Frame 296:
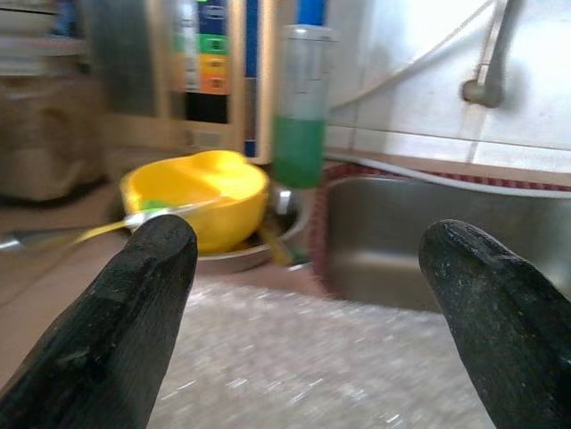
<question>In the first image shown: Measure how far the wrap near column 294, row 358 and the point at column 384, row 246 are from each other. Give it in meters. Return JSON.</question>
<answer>{"estimate_m": 0.396}</answer>
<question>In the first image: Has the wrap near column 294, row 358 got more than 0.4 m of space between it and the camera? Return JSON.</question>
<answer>{"estimate": false}</answer>
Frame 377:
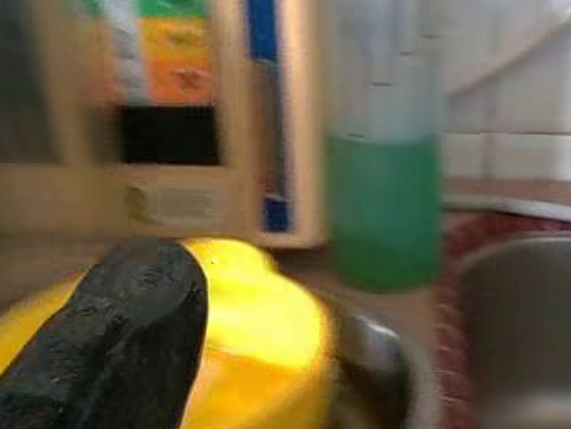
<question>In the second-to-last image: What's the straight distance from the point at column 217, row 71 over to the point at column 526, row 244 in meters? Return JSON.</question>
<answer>{"estimate_m": 0.491}</answer>
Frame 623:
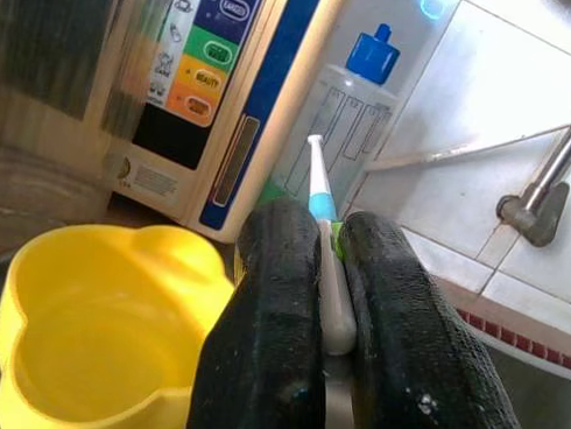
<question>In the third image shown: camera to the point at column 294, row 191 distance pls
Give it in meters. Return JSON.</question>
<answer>{"estimate_m": 0.328}</answer>
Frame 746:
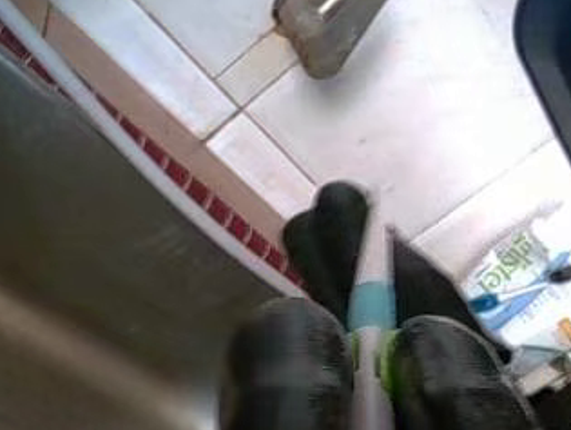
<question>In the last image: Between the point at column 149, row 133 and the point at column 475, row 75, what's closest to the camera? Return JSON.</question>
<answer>{"estimate": "point at column 149, row 133"}</answer>
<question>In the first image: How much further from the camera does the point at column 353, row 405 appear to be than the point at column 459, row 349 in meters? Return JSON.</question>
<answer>{"estimate_m": 0.079}</answer>
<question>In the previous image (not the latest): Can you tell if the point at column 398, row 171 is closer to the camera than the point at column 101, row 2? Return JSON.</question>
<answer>{"estimate": false}</answer>
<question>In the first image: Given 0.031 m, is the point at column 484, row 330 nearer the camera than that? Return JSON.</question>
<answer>{"estimate": false}</answer>
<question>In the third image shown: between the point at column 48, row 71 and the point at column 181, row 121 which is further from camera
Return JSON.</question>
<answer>{"estimate": "point at column 181, row 121"}</answer>
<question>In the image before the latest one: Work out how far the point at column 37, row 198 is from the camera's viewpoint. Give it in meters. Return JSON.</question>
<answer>{"estimate_m": 0.290}</answer>
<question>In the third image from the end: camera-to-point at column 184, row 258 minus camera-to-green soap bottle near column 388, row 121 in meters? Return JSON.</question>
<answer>{"estimate_m": -0.227}</answer>
